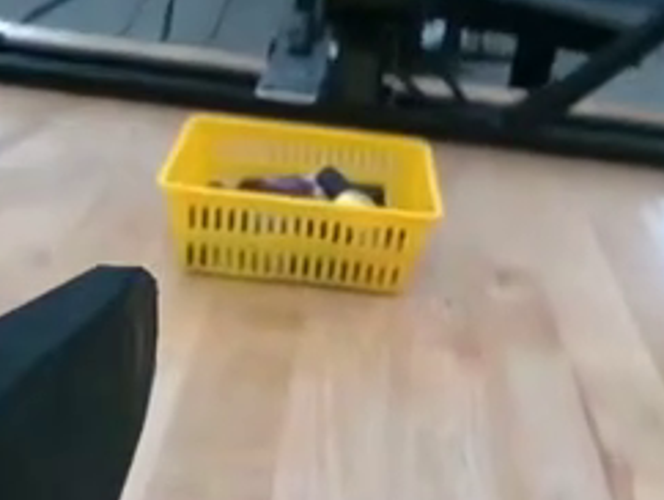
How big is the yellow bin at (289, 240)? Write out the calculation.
Real span ≈ 14.3 cm
Opposite edges: (164, 188), (436, 220)
Apparent span = √((436 - 164)² + (220 - 188)²) = 274 px
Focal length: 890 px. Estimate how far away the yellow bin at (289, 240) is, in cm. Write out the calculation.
Depth = focal length × real span / apparent span = 890 × 14.3 / 274 = 46.4 cm
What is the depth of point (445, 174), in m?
0.67
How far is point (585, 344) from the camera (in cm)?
47.3
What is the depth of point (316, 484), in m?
0.35
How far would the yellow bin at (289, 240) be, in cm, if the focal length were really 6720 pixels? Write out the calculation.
Depth = focal length × real span / apparent span = 6720 × 14.3 / 274 = 350.7 cm
